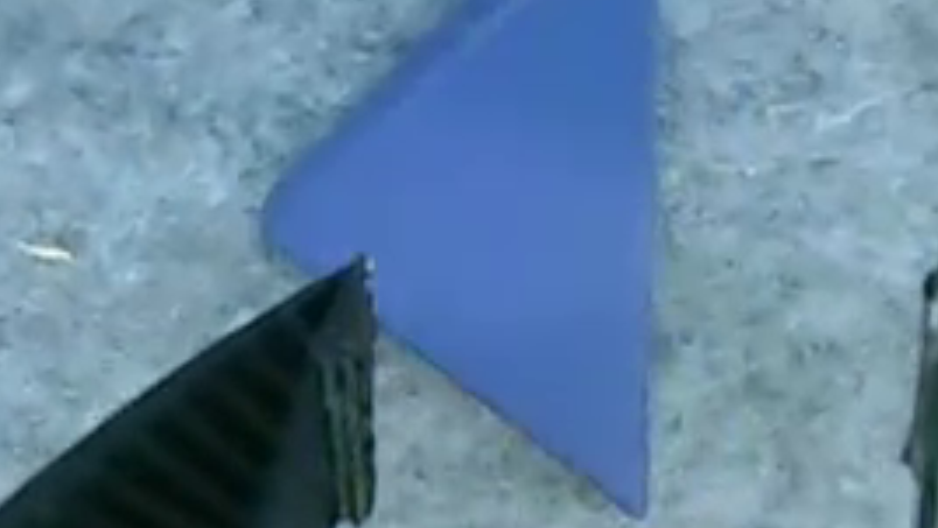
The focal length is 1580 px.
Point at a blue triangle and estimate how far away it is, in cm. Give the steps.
Pixel: (516, 173)
Edge pixels: (278, 181), (652, 181)
Size in pixels = 652 - 278 = 374 px
Physical size ≈ 3.3 cm
Distance from the camera = focal length * physical size / size in pixels = 1580 * 3.3 / 374 = 13.9 cm
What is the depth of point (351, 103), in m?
0.140
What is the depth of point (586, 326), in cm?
14.5
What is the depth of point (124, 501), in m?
0.100
